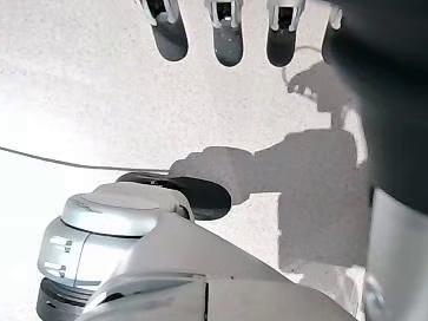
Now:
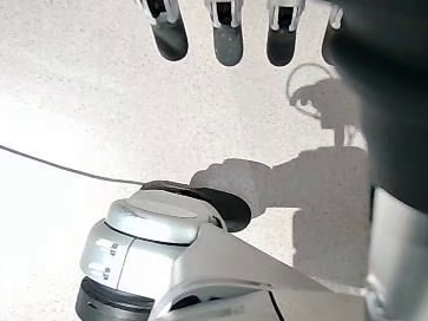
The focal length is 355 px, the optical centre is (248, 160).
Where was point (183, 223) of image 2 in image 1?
[143, 215]
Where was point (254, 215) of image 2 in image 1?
[235, 201]
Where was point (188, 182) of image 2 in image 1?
[166, 171]
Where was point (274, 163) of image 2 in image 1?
[255, 149]
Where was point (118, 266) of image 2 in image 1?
[74, 263]
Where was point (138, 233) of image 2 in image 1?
[94, 228]
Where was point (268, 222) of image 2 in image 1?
[249, 207]
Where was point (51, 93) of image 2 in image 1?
[15, 88]
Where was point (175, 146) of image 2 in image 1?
[149, 136]
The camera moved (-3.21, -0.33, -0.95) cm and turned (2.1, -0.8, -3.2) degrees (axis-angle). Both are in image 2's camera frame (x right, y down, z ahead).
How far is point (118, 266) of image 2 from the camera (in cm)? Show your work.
In image 1: (74, 263)
Lens distortion: small
Corrected for the turn = (74, 263) rotated by (-2.1, 0.8, 3.2) degrees = (72, 267)
Shift in x = 72 - 118 = -46 px
Pixels from centre = 72 - 248 = -176 px
Depth = (focal length * move right - pixels from centre * move ahead) / shift = (355 * (-3.21) - (-176) * (-0.95)) / (-46) = (-1139.55 - 167.2) / (-46) = -1306.75 / (-46) = 28.4 cm
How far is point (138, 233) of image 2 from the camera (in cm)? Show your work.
In image 1: (94, 228)
Lens distortion: small
Corrected for the turn = (94, 228) rotated by (-2.1, 0.8, 3.2) degrees = (95, 233)
Shift in x = 95 - 138 = -43 px
Pixels from centre = 95 - 248 = -153 px
Depth = (focal length * move right - pixels from centre * move ahead) / shift = (355 * (-3.21) - (-153) * (-0.95)) / (-43) = (-1139.55 - 145.35) / (-43) = -1284.9 / (-43) = 29.9 cm
